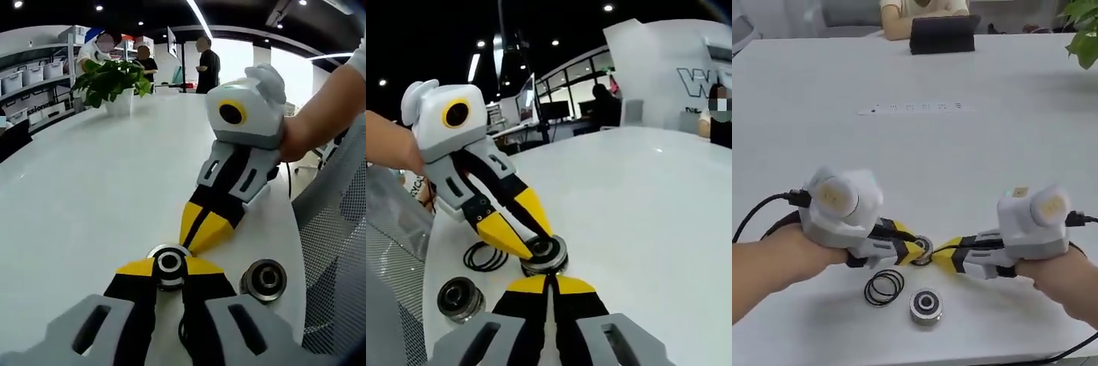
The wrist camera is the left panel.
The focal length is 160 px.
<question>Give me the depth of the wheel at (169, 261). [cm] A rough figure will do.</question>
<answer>Looks like 13cm.</answer>
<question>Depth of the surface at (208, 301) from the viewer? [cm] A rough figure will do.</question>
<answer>I'd say 5cm.</answer>
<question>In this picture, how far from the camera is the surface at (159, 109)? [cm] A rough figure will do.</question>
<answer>I'd estimate 73cm.</answer>
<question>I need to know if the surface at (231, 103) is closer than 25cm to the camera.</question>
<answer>Yes</answer>
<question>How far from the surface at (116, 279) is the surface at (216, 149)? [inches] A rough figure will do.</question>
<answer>Best guess: 6in.</answer>
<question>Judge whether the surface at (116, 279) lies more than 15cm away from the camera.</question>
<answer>No</answer>
